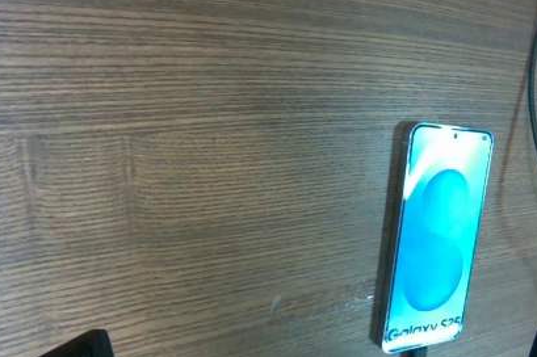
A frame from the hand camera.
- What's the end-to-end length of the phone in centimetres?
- Around 14.5 centimeters.
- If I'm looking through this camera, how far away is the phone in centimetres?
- Around 26.2 centimeters.
